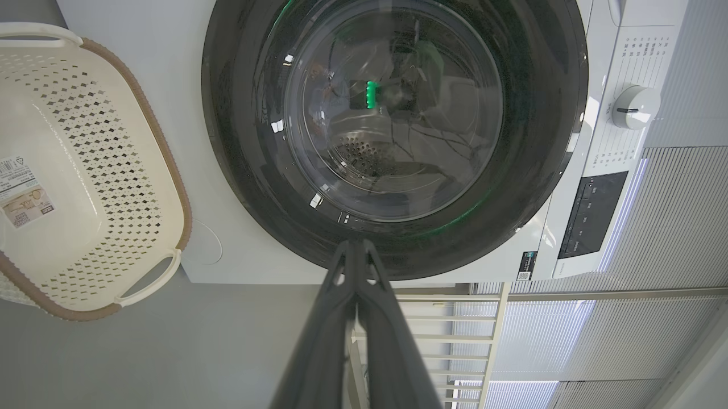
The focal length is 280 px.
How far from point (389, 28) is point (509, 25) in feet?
0.451

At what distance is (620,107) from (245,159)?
47.9cm

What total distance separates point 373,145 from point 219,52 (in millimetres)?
229

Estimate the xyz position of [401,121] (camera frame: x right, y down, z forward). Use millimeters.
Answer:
(58, -111, 402)

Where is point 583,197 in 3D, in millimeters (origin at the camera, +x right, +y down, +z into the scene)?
(311, -1, 380)

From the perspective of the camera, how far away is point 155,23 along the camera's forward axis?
1.091 feet

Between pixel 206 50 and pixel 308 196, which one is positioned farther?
pixel 308 196

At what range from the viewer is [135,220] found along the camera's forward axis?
409mm

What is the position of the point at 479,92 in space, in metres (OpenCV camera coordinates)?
(0.152, -0.137, 0.355)

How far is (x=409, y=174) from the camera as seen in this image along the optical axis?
422 millimetres

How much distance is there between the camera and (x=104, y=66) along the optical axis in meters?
0.309

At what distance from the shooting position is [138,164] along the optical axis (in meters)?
0.387

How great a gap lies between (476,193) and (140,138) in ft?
1.528

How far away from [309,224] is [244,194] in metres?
0.101

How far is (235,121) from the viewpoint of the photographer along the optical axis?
1.143 feet

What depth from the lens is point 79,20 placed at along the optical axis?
0.341 m

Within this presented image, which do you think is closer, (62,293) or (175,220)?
(62,293)

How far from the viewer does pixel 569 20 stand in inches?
10.33

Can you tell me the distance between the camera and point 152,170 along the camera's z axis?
39.1cm

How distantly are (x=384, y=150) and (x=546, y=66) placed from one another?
0.729 feet
